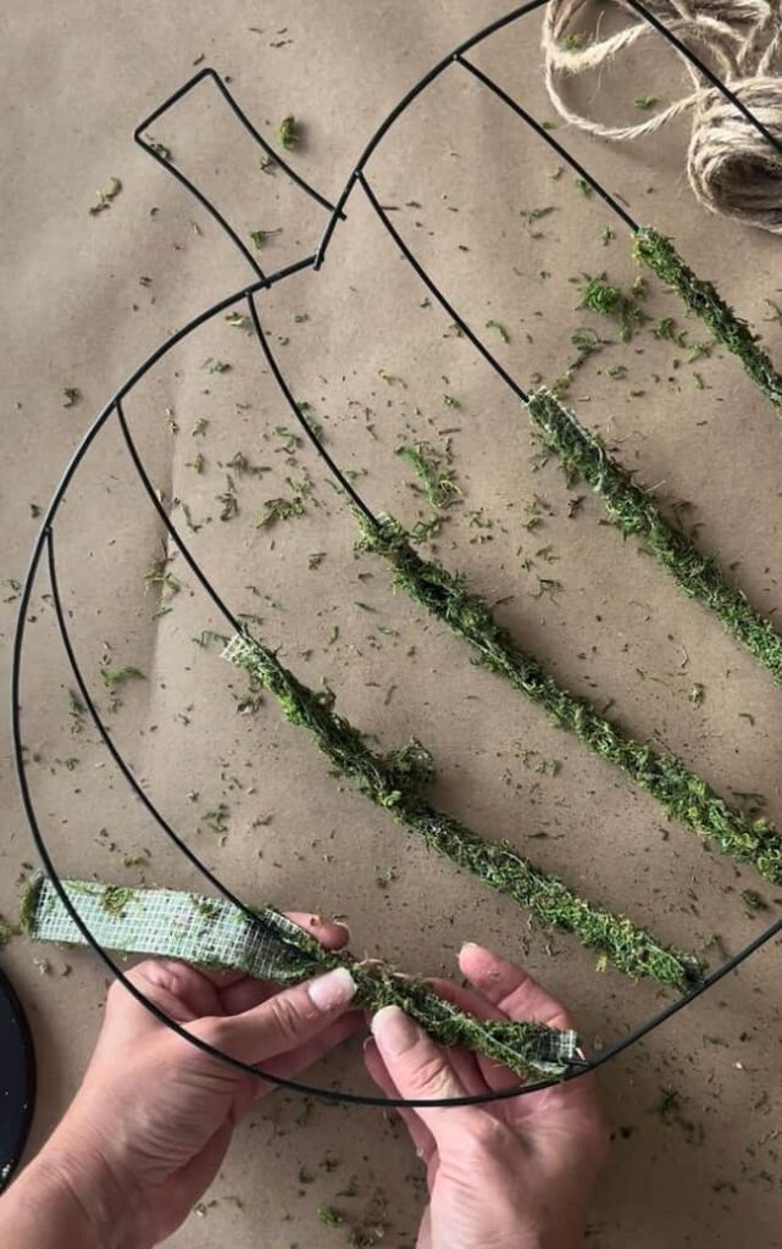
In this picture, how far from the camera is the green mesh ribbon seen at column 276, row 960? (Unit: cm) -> 74.5 cm
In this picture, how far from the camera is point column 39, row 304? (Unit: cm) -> 82.0 cm
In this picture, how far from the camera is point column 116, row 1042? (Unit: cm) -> 74.3 cm
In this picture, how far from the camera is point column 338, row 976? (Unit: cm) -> 73.0 cm
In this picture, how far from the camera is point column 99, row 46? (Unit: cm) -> 82.0 cm
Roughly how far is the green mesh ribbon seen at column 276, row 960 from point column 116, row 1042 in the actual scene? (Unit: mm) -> 75 mm
